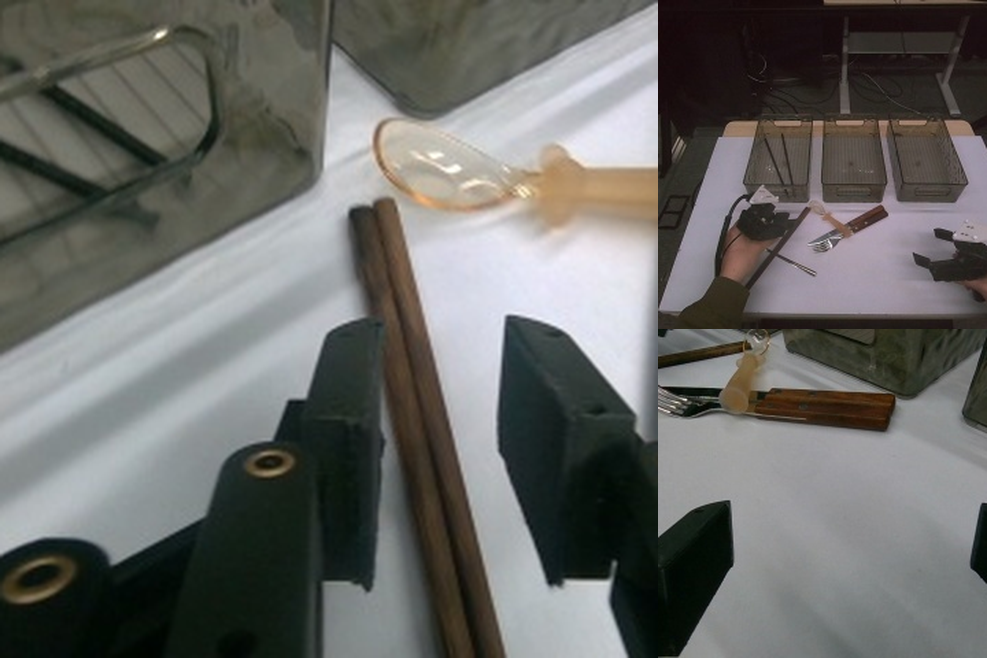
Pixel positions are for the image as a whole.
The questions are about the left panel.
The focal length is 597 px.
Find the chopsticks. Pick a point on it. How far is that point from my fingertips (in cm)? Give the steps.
Where the fingertips would meet: pixel (440, 368), depth ≈ 11.4 cm
Chopsticks: pixel (412, 398), depth ≈ 14.2 cm
Ahead = object depth - fingertip depth = 14.2 - 11.4 = 2.8 cm
Right of the fingertips ≈ -0.4 cm
Down from the fingertips ≈ 0.9 cm
Total distance = √(ahead² + right² + down²) = √(2.8² + (-0.4)² + 0.9²) = 3.0 cm
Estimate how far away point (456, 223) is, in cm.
17.2
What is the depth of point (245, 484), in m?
0.066
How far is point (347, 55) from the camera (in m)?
0.198
